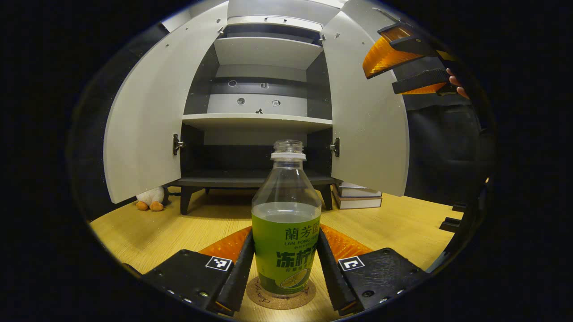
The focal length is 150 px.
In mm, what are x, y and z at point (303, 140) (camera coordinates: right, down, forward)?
(83, -121, 674)

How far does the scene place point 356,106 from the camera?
31.2cm

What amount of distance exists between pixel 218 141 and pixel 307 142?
412mm

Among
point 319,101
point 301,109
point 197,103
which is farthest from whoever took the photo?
point 301,109

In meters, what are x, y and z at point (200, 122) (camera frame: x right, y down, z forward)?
(-0.264, -0.142, 0.369)

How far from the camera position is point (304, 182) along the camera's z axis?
11.3 centimetres

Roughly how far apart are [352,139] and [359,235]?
0.293m

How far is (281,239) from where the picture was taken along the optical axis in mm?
92

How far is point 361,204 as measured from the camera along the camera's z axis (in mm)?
461

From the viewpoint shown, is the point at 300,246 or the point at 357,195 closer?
the point at 300,246

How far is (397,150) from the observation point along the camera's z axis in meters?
0.206

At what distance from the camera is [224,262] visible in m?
0.063

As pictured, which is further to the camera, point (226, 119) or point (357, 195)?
point (357, 195)

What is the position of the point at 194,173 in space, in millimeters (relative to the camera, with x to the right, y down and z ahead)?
(-320, 43, 424)

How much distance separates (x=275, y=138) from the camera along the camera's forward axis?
0.644m

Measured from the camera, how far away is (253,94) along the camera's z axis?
610 millimetres

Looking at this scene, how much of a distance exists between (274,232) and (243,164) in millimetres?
567

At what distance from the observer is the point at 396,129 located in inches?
8.02

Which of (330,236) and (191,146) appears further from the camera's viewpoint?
(191,146)

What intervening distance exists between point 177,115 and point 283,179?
367 mm

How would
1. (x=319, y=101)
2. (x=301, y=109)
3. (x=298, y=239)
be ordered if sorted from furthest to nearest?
1. (x=301, y=109)
2. (x=319, y=101)
3. (x=298, y=239)

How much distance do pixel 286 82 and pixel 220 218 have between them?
0.757 metres

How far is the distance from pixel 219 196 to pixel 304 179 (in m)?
0.576
